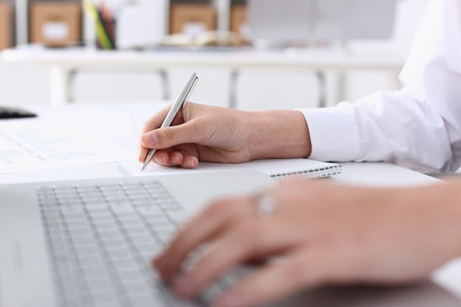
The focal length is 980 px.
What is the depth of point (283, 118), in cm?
118.0
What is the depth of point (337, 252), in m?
0.73
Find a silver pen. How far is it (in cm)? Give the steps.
Position in the image: (175, 110)
Endpoints: (141, 170), (196, 73)
Size in pixels = sqrt((196 - 141)^2 + (170 - 73)^2) = 112 px
Actual size ≈ 12.7 cm
Depth = focal length * actual size / size in pixels = 980 * 12.7 / 112 = 111.1 cm
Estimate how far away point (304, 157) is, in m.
1.17
